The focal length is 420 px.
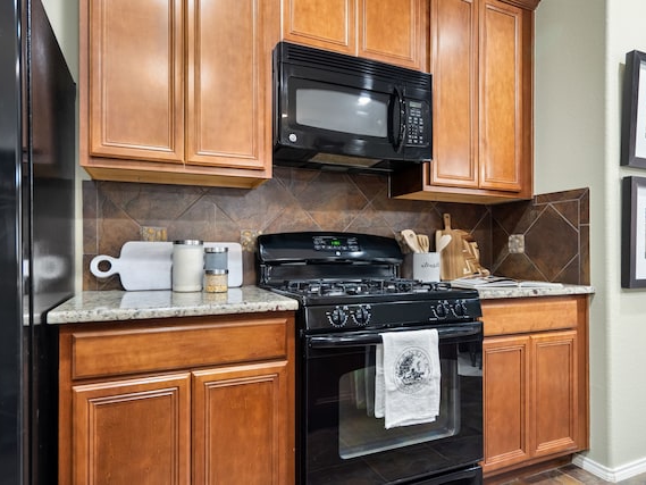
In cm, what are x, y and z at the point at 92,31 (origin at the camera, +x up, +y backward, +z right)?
(75, -149, -81)

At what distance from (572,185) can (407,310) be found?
3.98 feet

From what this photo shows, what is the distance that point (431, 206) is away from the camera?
245cm

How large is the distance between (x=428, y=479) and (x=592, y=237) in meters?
1.35

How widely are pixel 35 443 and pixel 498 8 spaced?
8.81 ft

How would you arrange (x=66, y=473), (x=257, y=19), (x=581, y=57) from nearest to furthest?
(x=66, y=473), (x=257, y=19), (x=581, y=57)

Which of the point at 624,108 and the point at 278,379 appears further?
the point at 624,108

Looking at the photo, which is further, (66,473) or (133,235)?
(133,235)

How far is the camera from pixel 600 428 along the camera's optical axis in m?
1.94

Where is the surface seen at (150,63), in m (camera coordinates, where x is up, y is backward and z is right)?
(0.67, -1.57, -0.64)

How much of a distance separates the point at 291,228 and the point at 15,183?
126 centimetres

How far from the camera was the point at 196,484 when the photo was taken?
1317 millimetres

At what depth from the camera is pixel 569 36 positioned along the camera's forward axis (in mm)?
2118

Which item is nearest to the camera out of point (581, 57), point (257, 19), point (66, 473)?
point (66, 473)

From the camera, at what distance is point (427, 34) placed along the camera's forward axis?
205 centimetres

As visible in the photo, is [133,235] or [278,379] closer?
[278,379]

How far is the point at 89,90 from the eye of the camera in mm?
1497

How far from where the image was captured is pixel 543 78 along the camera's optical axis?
227cm

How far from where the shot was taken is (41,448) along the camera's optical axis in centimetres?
113

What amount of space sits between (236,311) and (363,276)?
0.93m

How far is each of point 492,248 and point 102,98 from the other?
2222 millimetres

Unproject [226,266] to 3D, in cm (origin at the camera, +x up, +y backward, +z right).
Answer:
(-10, -175, -40)

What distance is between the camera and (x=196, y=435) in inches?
51.9
